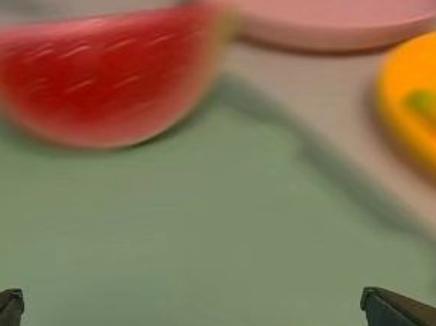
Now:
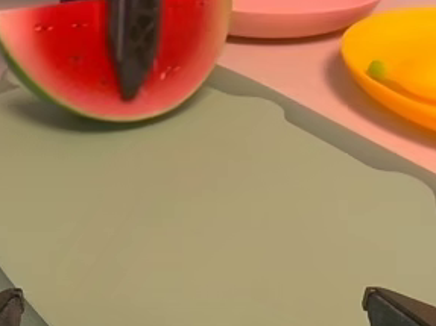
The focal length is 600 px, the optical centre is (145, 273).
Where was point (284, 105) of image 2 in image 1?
[301, 135]
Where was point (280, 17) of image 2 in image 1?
[320, 29]
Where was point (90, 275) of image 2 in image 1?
[42, 323]
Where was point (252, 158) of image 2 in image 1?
[250, 199]
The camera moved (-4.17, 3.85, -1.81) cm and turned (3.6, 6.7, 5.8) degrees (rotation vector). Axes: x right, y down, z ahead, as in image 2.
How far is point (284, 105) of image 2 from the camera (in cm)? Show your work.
Match in image 1: (301, 135)
Lens distortion: small
Without the rotation = (301, 135) rotated by (-3.6, -6.7, -5.8) degrees = (214, 166)
Parallax in x = 214 - 284 = -70 px
Pixels from centre = 214 - 145 = 69 px
Depth = (focal length * move right - pixels from centre * move ahead) / parallax = (600 * (-4.17) - 69 * (-1.81)) / (-70) = (-2502 - (-124.89)) / (-70) = -2377.11 / (-70) = 34.0 cm
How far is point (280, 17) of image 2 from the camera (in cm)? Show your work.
Match in image 1: (320, 29)
Lens distortion: small
Without the rotation = (320, 29) rotated by (-3.6, -6.7, -5.8) degrees = (221, 65)
Parallax in x = 221 - 280 = -59 px
Pixels from centre = 221 - 145 = 76 px
Depth = (focal length * move right - pixels from centre * move ahead) / parallax = (600 * (-4.17) - 76 * (-1.81)) / (-59) = (-2502 - (-137.56)) / (-59) = -2364.44 / (-59) = 40.1 cm
